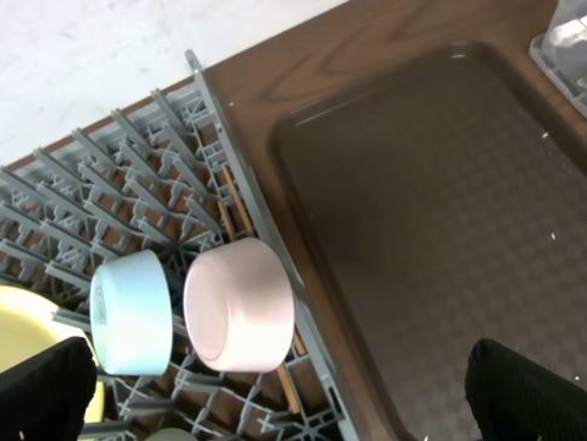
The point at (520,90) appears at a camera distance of 18.4 inches.
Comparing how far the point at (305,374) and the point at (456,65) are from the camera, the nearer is the point at (305,374).
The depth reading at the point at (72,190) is 20.2 inches.
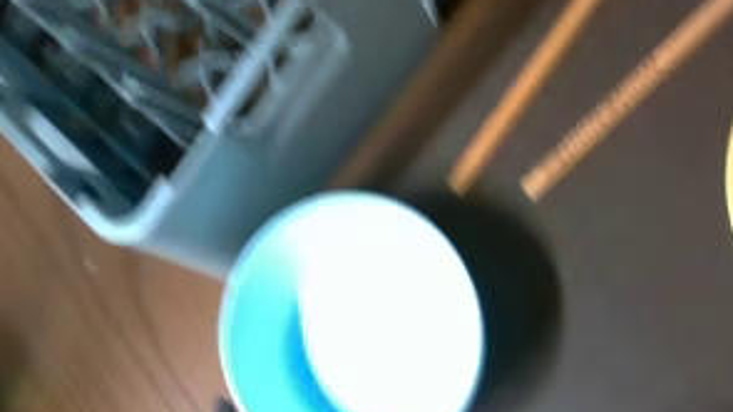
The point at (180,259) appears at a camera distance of 14.8 inches.
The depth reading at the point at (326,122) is 15.2 inches.
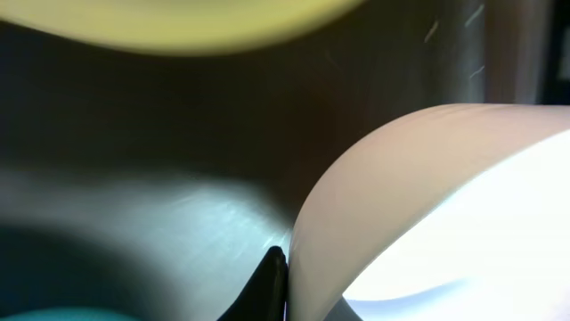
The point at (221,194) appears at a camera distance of 4.3 inches.
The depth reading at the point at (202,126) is 3.8 inches.
